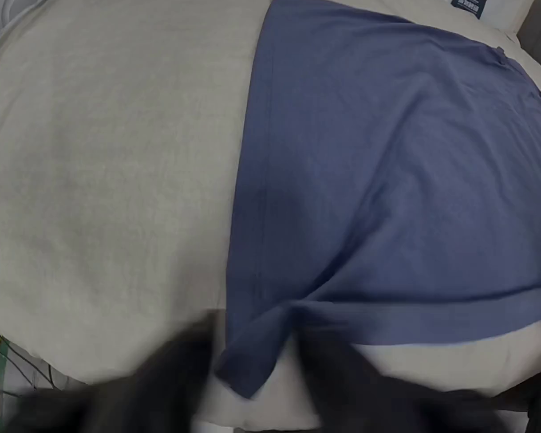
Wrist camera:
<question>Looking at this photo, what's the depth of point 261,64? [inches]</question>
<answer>8.5 inches.</answer>
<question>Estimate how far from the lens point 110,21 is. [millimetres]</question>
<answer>That's 261 millimetres.</answer>
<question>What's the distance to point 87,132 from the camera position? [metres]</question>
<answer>0.172 metres.</answer>
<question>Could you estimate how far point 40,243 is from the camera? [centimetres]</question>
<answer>Somewhere near 13.4 centimetres.</answer>
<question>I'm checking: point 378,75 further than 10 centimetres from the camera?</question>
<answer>yes</answer>
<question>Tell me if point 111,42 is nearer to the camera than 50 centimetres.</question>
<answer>yes</answer>
